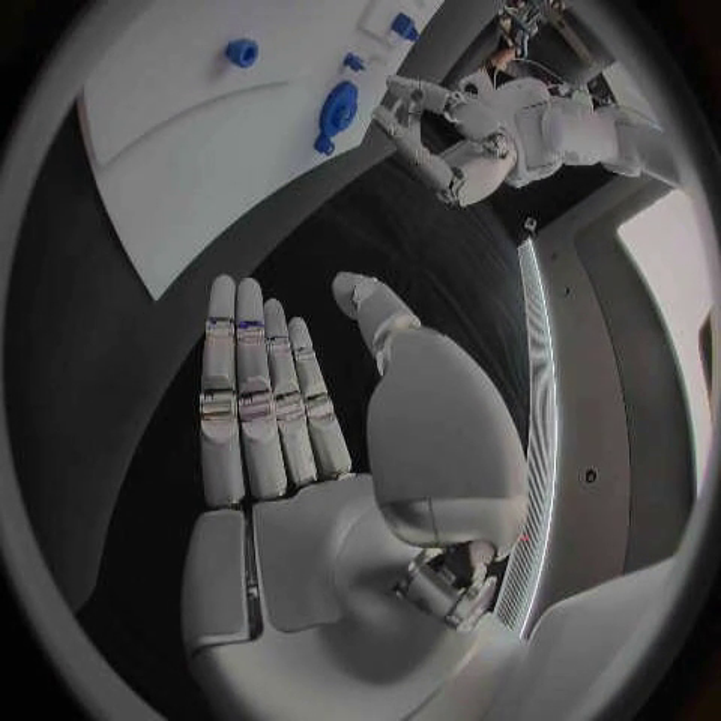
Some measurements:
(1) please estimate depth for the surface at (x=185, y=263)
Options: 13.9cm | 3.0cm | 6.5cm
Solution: 13.9cm
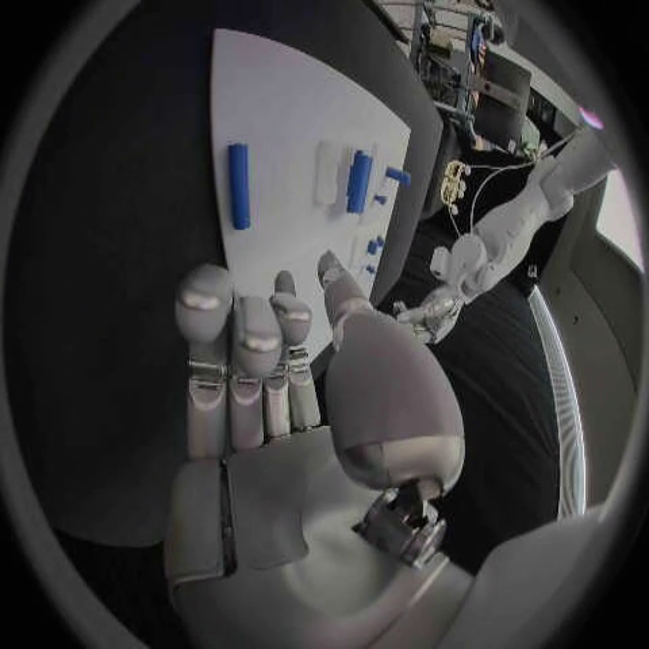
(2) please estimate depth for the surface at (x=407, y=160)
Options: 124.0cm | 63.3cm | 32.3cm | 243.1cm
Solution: 32.3cm
